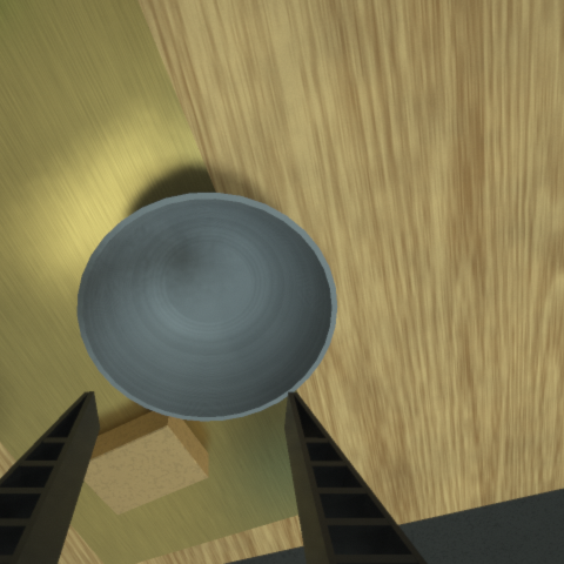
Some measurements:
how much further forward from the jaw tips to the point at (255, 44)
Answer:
Close to 128 mm.
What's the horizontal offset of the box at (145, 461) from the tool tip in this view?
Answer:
Best guess: 44 mm to the left.
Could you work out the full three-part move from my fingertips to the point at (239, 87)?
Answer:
To get to the point at (239, 87): 21 mm to the right, 107 mm up and 127 mm forward.
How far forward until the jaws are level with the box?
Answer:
Approx. 92 mm.
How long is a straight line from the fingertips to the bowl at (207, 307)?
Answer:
120 mm.
